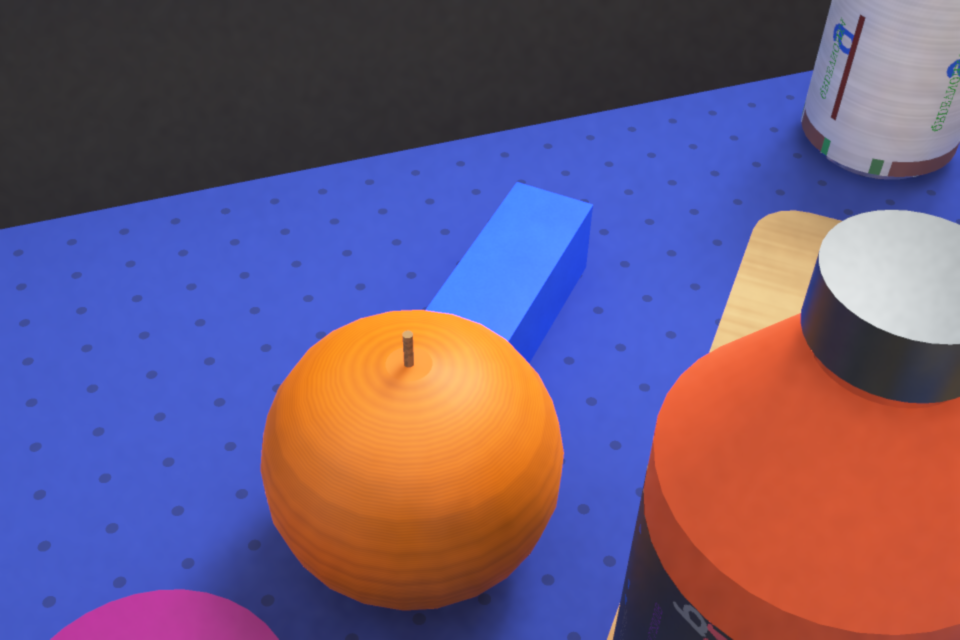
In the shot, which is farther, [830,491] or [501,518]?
[501,518]

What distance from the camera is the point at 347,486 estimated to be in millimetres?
257

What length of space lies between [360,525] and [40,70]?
0.348 meters

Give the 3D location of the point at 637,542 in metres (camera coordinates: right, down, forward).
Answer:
(0.031, 0.044, 0.221)

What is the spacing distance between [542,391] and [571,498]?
5.8 cm

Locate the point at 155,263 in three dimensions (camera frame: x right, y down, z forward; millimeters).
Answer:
(-117, -20, 399)

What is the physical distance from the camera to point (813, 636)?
7.19 inches

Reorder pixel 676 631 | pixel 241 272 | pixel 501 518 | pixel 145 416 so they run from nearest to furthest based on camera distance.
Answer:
pixel 676 631
pixel 501 518
pixel 145 416
pixel 241 272

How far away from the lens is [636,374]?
0.364 metres

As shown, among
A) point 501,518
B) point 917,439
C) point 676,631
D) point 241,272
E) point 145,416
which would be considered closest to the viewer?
point 917,439

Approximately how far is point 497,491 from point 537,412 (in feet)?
0.080

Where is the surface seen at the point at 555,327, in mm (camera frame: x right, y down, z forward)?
(26, 3, 379)

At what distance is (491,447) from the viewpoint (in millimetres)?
261

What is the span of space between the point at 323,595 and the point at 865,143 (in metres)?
0.267

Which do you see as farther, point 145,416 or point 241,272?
point 241,272

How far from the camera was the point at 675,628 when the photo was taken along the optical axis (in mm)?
209

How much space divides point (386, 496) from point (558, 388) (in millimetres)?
116

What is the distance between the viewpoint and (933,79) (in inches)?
15.74

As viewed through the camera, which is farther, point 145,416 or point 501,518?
point 145,416

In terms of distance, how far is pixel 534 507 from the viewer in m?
0.271

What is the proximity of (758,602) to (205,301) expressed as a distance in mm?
252

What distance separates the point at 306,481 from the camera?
26.2cm

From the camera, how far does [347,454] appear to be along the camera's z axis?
0.844 ft
